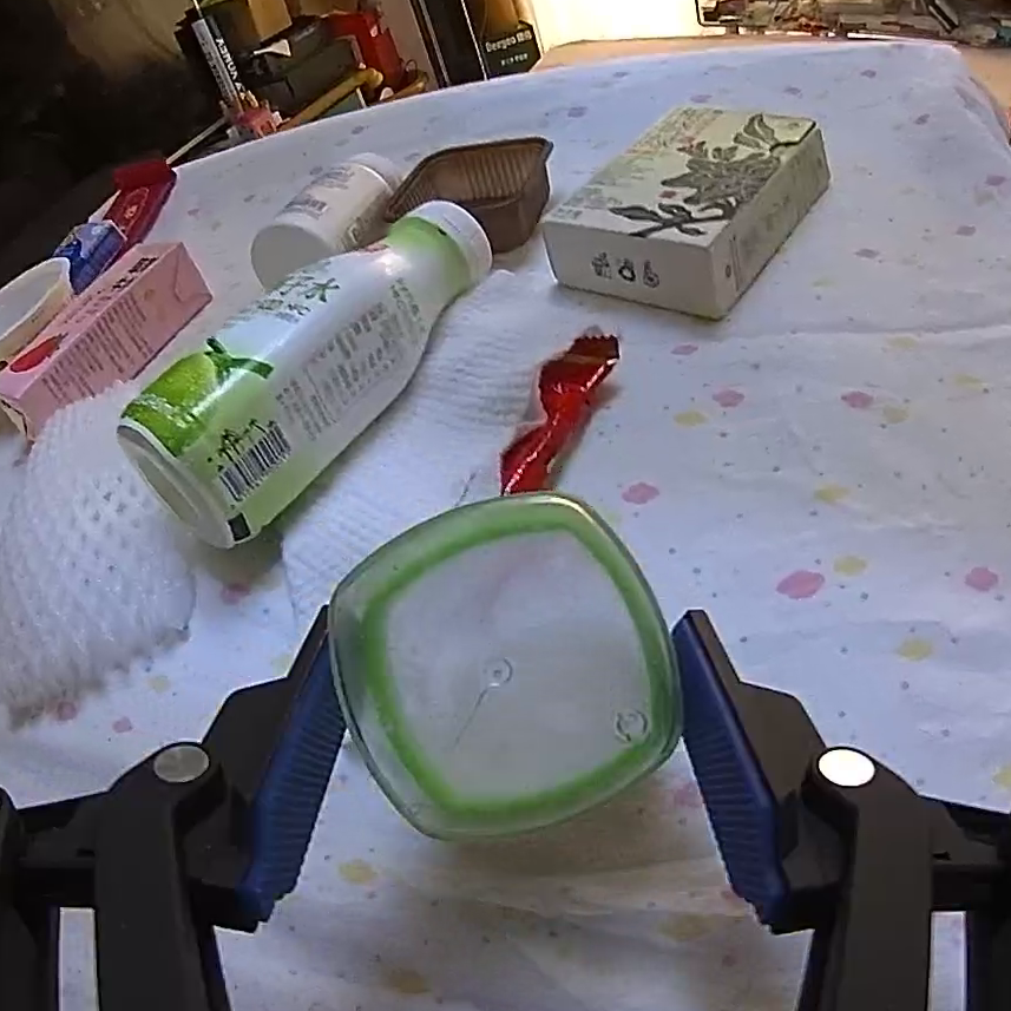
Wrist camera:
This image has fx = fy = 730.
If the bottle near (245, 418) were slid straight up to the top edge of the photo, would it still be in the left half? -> yes
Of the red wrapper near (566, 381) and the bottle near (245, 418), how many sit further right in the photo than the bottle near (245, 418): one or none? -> one
